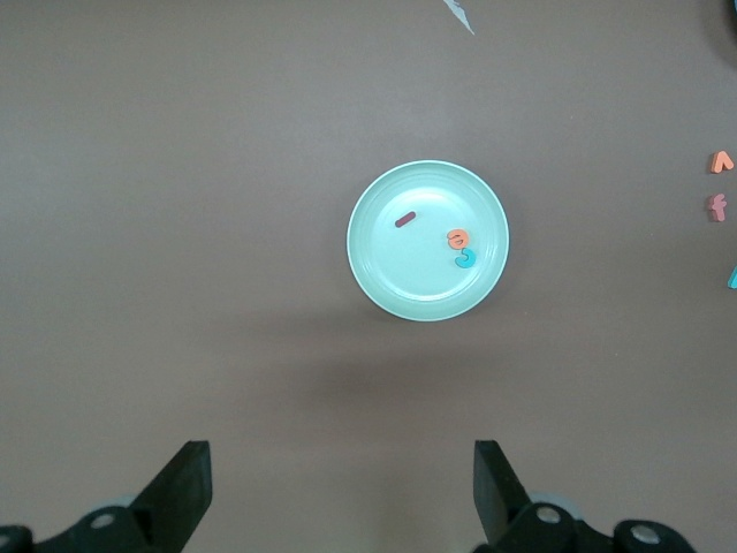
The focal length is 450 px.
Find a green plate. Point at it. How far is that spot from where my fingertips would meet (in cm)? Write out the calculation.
Where the fingertips would meet: at (344, 450), depth ≈ 16.4 cm
Green plate: at (408, 267), depth ≈ 57.0 cm
Ahead = object depth − fingertip depth = 57.0 − 16.4 = 40.6 cm
Right of the fingertips ≈ 5.6 cm
Down from the fingertips ≈ -8.0 cm
Distance = √(ahead² + right² + down²) = √(40.6² + 5.6² + (-8.0)²) = 41.8 cm
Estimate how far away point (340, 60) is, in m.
0.540
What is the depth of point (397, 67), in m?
0.539
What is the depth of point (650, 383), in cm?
59.2
